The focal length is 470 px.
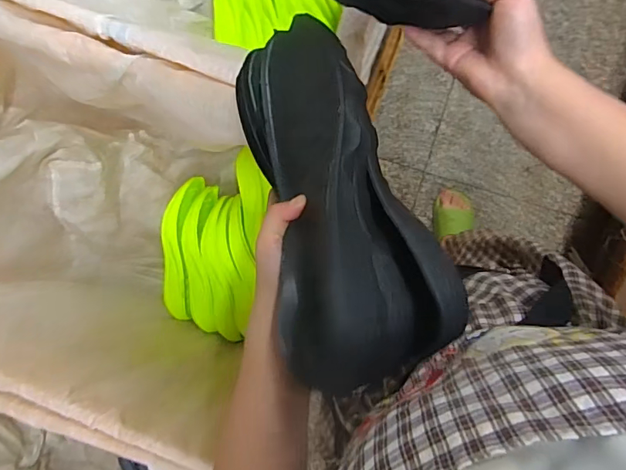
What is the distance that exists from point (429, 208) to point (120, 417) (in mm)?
934

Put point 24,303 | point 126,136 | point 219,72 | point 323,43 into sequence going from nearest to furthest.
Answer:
point 323,43
point 219,72
point 24,303
point 126,136

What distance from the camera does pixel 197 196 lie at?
35.51 inches

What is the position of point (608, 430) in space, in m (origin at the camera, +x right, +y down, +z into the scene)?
(0.121, 0.079, 0.187)

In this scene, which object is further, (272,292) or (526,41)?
(272,292)

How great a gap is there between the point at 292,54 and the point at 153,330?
650 mm

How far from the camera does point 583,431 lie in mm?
190

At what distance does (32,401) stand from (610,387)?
0.678 m

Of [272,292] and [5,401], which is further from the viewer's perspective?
[5,401]

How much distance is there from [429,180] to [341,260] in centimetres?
102.5

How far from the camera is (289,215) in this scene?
406mm

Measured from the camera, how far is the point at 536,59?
32.7cm

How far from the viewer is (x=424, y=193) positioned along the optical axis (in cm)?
128.9

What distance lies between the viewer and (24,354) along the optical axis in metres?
0.717

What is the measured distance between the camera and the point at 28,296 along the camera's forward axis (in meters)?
0.792

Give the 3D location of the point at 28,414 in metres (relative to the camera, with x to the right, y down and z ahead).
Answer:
(-0.368, 0.231, 0.638)

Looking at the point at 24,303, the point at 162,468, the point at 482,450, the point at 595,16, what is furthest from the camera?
the point at 595,16

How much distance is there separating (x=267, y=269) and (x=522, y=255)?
0.368 meters

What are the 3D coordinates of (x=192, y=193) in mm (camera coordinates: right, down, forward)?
(-227, -81, 897)

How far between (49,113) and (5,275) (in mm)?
303

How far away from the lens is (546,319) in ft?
1.271

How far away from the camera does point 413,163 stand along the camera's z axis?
1.281m

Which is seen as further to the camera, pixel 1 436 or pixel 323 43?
pixel 1 436
